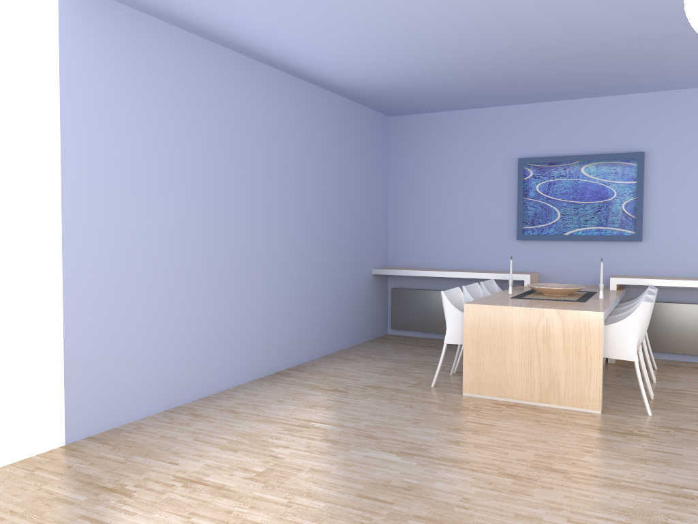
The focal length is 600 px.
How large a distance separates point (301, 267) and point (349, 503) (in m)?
3.18

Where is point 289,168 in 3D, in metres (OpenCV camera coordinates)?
(-0.55, -0.86, 5.54)

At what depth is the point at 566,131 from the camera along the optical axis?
6490mm

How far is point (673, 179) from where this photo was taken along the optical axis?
6.03m

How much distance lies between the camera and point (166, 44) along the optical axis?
13.7ft

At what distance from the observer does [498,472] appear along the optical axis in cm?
319

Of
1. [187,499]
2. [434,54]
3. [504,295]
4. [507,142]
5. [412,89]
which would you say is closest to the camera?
[187,499]

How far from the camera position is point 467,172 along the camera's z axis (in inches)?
276

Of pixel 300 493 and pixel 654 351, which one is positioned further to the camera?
pixel 654 351

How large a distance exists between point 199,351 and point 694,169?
4988 mm

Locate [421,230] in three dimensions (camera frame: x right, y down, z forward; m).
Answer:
(0.88, -0.38, 7.31)

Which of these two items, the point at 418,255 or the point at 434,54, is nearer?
the point at 434,54

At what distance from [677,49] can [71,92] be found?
438cm

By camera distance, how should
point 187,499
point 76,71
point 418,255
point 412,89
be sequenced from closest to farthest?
point 187,499 < point 76,71 < point 412,89 < point 418,255

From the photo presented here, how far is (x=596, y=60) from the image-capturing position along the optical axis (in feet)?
16.4

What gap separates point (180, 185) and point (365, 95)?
8.79ft

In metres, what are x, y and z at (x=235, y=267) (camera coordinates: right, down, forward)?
(-0.92, 0.05, 4.90)

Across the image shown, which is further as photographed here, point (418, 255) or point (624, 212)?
point (418, 255)

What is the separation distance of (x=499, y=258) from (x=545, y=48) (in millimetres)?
2736

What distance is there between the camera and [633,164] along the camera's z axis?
6134mm

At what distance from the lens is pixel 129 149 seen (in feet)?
12.8

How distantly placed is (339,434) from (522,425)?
3.99 ft

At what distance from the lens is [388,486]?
3.01 metres
